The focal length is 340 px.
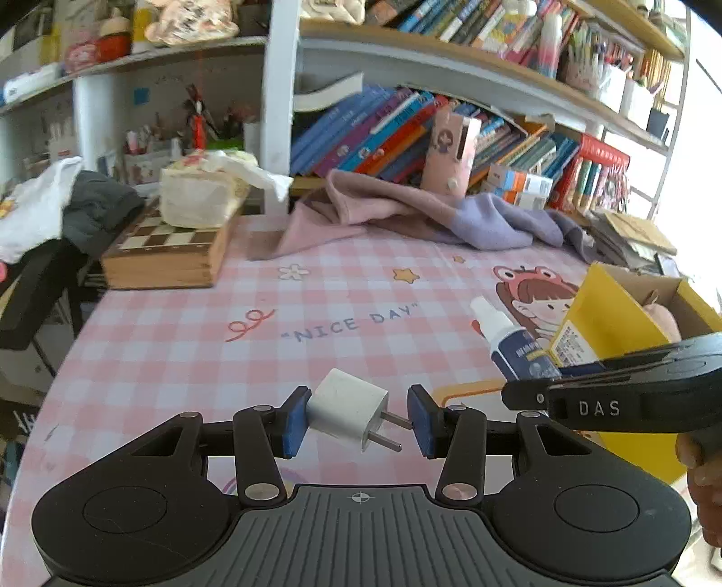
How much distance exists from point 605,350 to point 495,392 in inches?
4.62

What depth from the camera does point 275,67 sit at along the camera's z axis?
38.9 centimetres

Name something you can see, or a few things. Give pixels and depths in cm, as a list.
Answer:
- yellow cardboard box (605, 316): 25.9 cm
- pink checked tablecloth (180, 343): 28.8 cm
- white plug adapter (347, 409): 12.9 cm

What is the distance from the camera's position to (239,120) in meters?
0.56

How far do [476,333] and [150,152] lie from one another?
69.0 cm

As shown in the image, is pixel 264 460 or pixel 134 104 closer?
pixel 264 460

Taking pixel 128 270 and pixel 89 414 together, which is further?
pixel 128 270

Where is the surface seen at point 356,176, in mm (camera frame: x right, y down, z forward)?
(-10, -205, 486)

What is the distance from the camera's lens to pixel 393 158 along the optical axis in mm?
586

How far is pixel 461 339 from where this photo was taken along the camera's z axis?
13.51 inches

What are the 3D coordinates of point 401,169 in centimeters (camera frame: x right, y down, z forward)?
(7.4, -27.0, 60.2)

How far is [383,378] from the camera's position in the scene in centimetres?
29.0

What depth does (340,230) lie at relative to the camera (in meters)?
0.47

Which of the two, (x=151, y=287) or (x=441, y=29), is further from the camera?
(x=441, y=29)

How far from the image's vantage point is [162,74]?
54.9 centimetres

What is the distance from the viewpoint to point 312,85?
635mm

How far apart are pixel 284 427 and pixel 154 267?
0.33 meters

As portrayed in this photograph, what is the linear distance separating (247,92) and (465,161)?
0.51m
